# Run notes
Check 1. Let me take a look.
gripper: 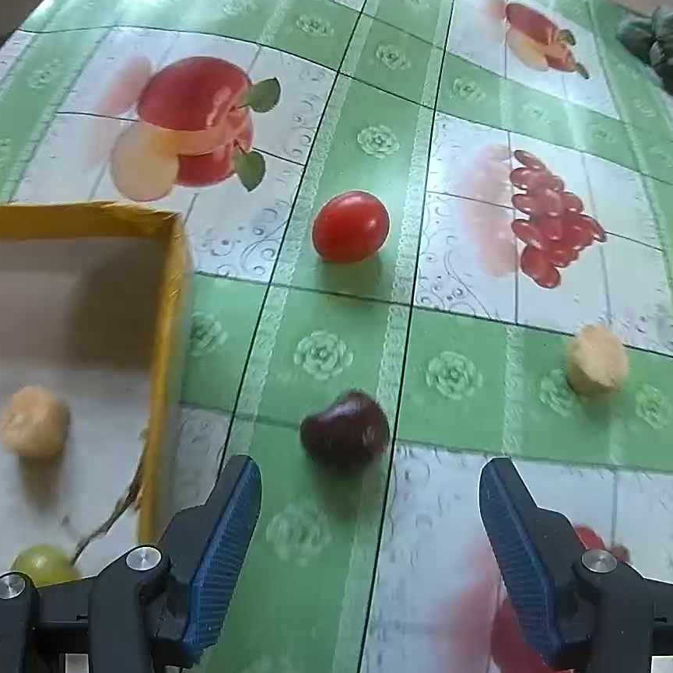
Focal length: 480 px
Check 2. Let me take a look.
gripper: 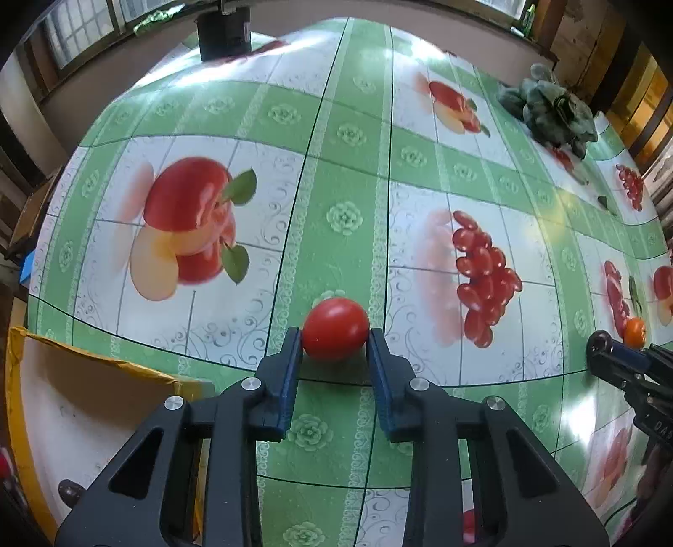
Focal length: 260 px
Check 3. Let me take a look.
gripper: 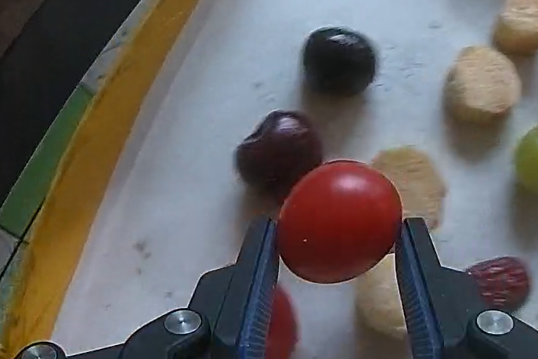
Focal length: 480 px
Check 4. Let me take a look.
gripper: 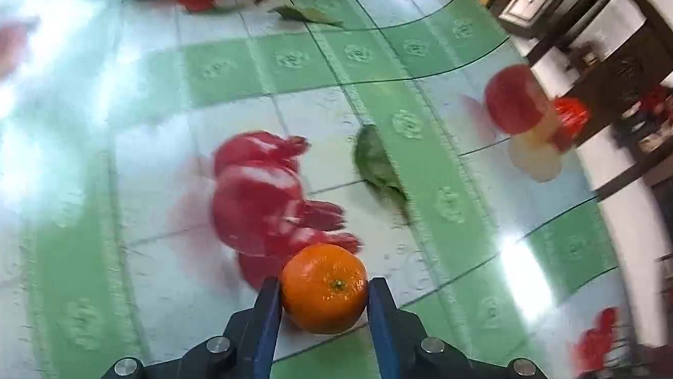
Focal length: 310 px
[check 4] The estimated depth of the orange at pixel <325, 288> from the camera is 11.1cm.
